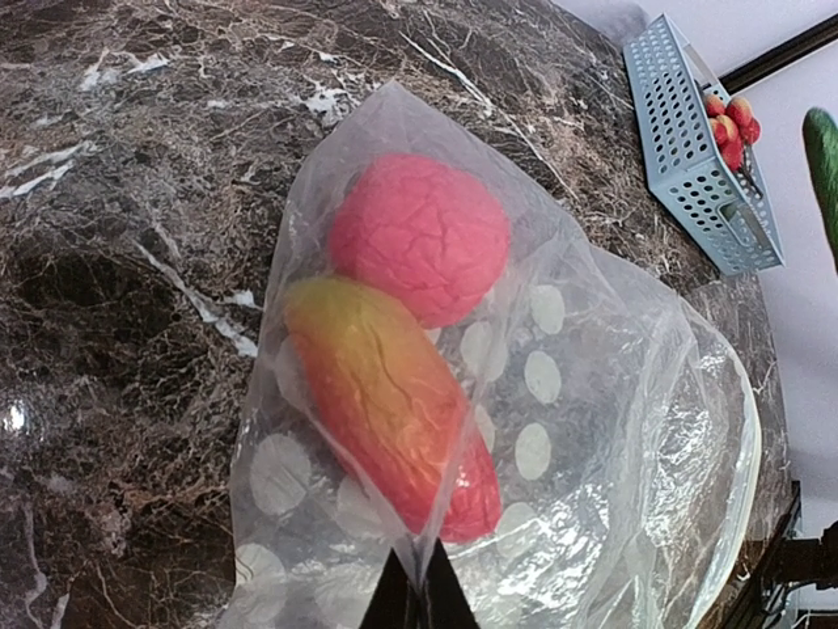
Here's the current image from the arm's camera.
viewer distance to the red ball at <420, 229>:
16 cm.
the bag at <475, 380> → the red ball at <420, 229> length:
9 cm.
width of the red ball at <420, 229>:
7 cm.
the bag at <475, 380> depth value:
21 cm.
